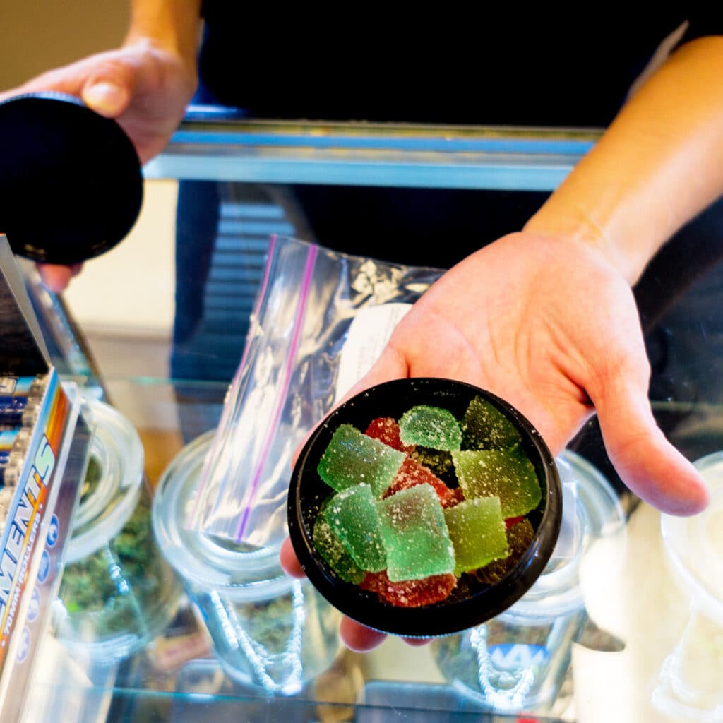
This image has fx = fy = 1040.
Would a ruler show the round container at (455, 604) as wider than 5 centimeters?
Yes.
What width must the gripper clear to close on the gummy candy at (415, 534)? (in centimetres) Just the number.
2
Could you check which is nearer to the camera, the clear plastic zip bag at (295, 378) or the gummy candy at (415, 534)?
gummy candy
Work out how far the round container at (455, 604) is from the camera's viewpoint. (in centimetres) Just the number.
34
